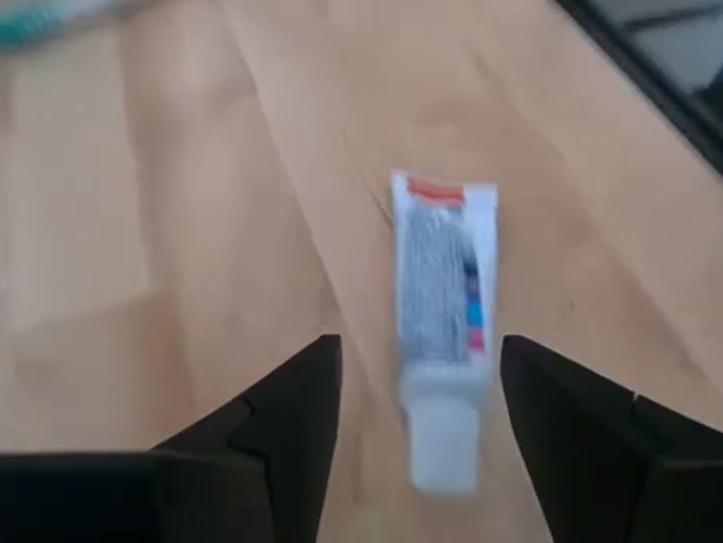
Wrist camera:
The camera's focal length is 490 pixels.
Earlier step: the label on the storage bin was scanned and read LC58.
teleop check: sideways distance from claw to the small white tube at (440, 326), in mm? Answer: right: 7
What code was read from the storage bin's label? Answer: The storage bin's label read LC58.
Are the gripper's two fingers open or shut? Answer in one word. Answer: Open
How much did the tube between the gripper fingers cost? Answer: Can't tell from the photo.
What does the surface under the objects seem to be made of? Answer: It seems to be made of wood.
